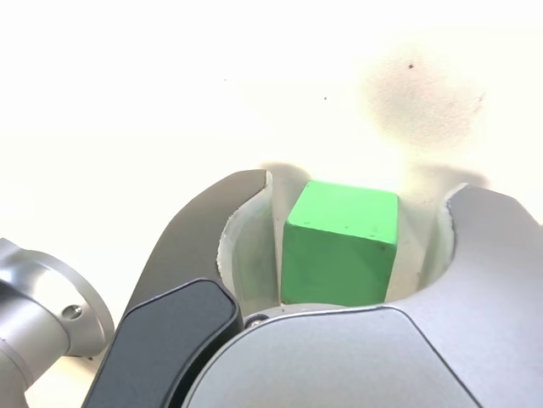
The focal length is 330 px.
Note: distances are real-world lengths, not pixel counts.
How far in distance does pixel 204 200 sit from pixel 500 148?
0.373 feet

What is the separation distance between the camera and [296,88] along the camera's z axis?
5.54 inches

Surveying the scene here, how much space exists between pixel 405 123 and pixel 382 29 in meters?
0.037

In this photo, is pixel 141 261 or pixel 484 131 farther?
pixel 141 261

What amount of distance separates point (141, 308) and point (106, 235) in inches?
6.93

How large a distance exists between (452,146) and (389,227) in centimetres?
4.4

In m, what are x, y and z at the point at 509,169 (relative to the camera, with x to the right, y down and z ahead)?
(0.094, -0.014, 0.129)

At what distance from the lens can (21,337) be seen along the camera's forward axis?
22.5 centimetres

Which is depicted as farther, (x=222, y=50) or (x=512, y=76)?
(x=222, y=50)

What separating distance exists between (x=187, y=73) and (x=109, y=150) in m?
0.072

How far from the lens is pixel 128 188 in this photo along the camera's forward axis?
0.198 m

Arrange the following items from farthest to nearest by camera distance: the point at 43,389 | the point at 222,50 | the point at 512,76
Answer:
the point at 43,389
the point at 222,50
the point at 512,76

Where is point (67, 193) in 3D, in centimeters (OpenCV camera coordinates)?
(-13.3, -0.7, 21.7)

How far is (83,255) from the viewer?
242 millimetres

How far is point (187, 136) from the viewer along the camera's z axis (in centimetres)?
16.9

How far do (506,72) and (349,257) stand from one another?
85 millimetres

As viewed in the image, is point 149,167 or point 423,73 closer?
point 423,73

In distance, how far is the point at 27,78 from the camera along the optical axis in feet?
0.608

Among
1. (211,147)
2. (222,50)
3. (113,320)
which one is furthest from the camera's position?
(113,320)

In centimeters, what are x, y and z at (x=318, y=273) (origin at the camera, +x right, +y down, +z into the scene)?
(1.9, 2.7, 12.8)

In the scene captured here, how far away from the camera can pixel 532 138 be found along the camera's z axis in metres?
0.122

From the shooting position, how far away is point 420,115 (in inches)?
5.12

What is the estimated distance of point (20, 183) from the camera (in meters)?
0.229
